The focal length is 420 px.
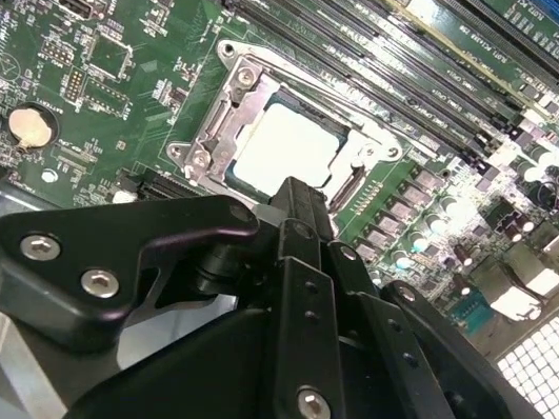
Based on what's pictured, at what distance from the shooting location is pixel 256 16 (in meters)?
0.182

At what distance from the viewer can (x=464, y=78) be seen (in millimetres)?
197

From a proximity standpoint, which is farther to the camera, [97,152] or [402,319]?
[97,152]

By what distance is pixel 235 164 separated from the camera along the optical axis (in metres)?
0.211

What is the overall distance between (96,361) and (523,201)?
0.234m

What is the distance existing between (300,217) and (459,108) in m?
0.118

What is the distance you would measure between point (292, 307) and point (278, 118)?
0.434 feet

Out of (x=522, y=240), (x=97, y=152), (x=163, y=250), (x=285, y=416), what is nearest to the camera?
(x=285, y=416)

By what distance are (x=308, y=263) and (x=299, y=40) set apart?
0.393ft

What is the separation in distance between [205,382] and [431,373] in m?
0.046

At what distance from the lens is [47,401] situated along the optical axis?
0.061 m

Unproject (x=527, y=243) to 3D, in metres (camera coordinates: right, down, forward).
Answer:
(0.143, 0.020, 0.241)

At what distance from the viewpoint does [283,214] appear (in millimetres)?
135

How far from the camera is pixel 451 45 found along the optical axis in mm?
191

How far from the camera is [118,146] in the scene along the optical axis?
21.2 cm

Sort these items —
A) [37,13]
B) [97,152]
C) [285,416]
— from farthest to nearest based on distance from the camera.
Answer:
[97,152]
[37,13]
[285,416]

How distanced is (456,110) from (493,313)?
0.431 feet

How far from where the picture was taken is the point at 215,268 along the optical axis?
107mm

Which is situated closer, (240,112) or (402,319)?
(402,319)

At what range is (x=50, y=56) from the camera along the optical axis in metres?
0.190

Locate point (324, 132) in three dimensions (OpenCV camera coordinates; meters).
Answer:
(0.022, -0.037, 0.203)

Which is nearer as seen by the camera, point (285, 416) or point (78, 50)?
point (285, 416)

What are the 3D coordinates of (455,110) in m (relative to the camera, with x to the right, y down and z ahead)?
(0.085, -0.048, 0.204)
